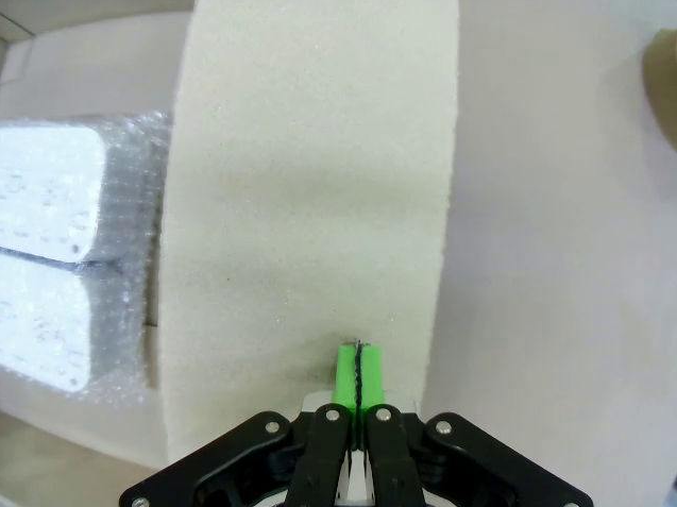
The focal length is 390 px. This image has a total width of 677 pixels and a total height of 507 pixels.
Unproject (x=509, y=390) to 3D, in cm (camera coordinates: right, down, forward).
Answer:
(12.0, 9.6, 24.1)

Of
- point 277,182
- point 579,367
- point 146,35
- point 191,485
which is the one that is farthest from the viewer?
point 579,367

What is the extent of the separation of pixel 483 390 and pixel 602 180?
0.569 feet

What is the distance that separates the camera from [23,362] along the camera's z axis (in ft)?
0.53

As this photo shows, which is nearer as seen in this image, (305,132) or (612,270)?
(305,132)

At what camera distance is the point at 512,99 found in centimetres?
22.4

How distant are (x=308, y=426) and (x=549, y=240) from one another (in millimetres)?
210

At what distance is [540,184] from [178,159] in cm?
21.6

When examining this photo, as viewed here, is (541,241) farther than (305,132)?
Yes

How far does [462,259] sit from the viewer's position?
23.3cm

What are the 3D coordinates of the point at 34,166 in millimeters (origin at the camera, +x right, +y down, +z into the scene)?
(-156, -46, 151)

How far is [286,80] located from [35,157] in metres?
0.14

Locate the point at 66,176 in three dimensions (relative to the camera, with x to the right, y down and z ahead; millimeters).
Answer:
(-133, -38, 154)

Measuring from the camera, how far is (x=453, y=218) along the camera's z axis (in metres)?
0.23

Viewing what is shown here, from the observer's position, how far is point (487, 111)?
0.23 m

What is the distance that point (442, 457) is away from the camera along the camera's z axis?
3.48 inches

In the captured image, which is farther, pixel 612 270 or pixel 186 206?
pixel 612 270

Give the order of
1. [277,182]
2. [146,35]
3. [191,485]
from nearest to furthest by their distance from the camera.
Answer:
[191,485] < [277,182] < [146,35]

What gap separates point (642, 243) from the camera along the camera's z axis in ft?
0.77

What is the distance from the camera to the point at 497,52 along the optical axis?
221 mm

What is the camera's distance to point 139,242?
219 mm

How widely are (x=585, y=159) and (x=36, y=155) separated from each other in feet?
1.11

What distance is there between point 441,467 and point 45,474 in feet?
1.26
